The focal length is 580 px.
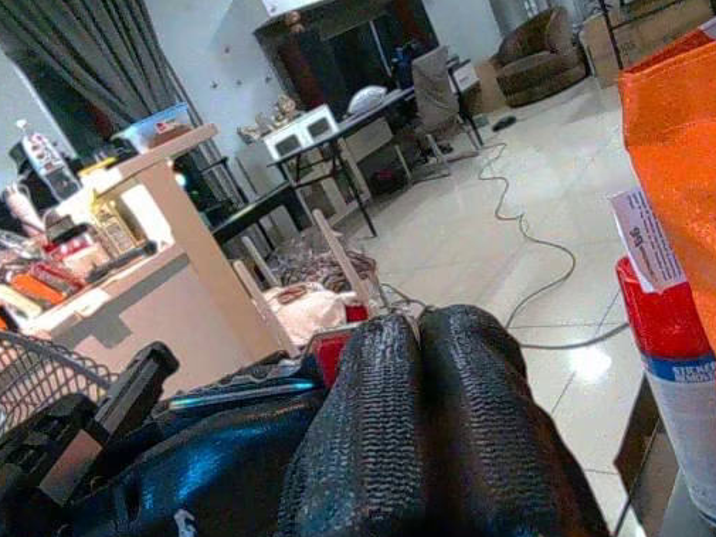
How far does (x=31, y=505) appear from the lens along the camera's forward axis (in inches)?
4.60

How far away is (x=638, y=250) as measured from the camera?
0.254 metres

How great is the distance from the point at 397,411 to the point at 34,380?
0.353 m

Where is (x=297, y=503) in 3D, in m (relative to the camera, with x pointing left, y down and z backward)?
(0.007, 0.025, -0.061)

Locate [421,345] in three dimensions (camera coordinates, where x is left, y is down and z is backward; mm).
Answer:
(-10, 12, -89)

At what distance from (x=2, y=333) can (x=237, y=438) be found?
1.038 feet

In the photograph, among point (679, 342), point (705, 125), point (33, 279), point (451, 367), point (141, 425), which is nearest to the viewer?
point (451, 367)

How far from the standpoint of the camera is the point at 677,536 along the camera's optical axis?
382 mm

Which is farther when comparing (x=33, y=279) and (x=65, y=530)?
(x=33, y=279)

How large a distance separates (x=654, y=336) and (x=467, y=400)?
0.306m

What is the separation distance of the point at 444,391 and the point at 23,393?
0.359 metres

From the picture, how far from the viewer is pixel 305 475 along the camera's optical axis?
62 millimetres

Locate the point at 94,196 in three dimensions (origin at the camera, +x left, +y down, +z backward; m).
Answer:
(0.597, -0.163, -1.302)

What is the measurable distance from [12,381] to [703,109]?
384mm

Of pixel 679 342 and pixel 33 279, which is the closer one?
pixel 679 342

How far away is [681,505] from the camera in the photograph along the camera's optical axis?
1.306 ft

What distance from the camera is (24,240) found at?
4.246ft

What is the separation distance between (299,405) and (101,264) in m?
1.305

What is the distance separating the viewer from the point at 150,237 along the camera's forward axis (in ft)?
4.419

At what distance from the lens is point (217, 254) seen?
1.367m

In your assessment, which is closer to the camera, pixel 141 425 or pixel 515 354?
pixel 515 354

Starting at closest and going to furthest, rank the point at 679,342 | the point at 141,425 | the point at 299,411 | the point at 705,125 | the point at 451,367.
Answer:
the point at 451,367
the point at 299,411
the point at 141,425
the point at 705,125
the point at 679,342

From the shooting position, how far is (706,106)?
185mm
